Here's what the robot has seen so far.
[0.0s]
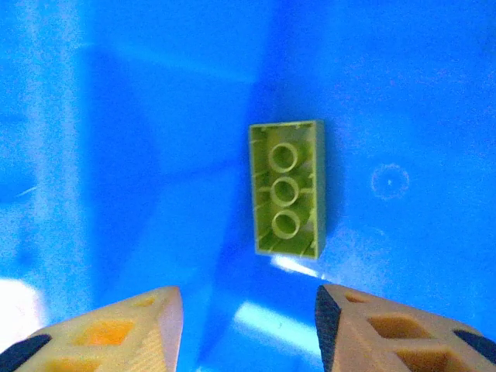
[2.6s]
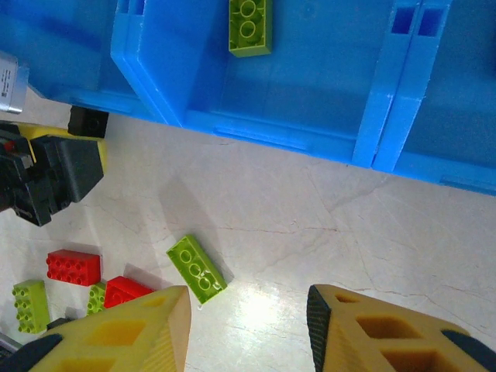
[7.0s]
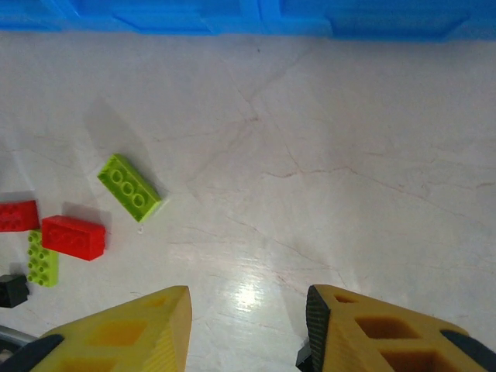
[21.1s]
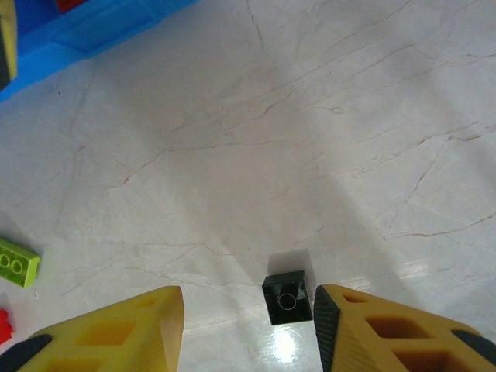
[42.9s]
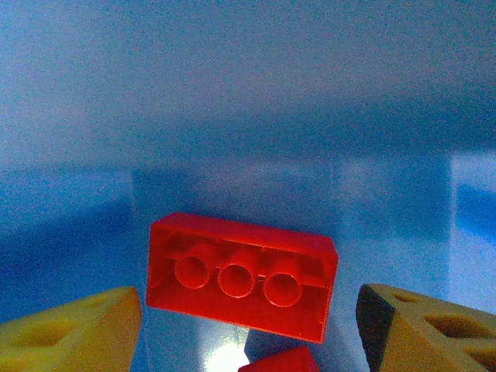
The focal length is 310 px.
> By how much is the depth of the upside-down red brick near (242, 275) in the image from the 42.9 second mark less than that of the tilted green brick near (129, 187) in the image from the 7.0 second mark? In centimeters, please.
18.2 centimeters
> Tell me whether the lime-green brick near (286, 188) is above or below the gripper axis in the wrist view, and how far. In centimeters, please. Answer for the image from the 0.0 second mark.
Up: 0.7 centimeters
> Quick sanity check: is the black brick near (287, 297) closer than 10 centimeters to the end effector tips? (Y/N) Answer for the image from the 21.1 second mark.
N
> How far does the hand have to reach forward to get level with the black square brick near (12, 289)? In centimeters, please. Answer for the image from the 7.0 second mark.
19.0 centimeters
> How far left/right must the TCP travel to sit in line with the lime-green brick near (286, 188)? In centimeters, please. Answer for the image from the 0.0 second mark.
Right: 1.8 centimeters
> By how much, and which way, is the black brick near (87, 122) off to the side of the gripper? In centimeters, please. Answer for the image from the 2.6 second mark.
Left: 16.3 centimeters
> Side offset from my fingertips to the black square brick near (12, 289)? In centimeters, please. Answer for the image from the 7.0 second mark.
Left: 27.0 centimeters
